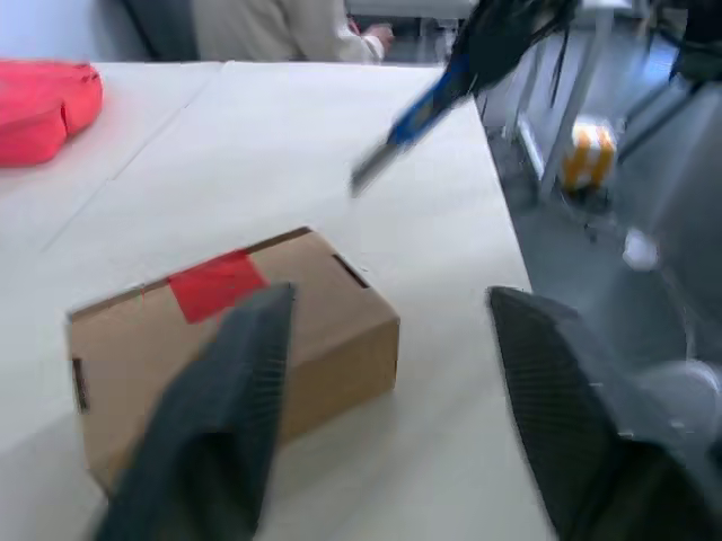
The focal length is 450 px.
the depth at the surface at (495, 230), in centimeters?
The surface at (495, 230) lies at roughly 39 cm from the camera.

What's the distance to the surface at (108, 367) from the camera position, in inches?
In camera coordinates, the surface at (108, 367) has a depth of 8 in.

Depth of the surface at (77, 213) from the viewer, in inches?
Seen from the camera, the surface at (77, 213) lies at a depth of 16 in.

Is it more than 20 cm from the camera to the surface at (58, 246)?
yep

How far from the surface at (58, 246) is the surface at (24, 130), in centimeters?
distance from the surface at (24, 130) to the surface at (58, 246) is roughly 19 cm

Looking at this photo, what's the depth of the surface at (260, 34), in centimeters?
The camera sees the surface at (260, 34) at a depth of 96 cm.

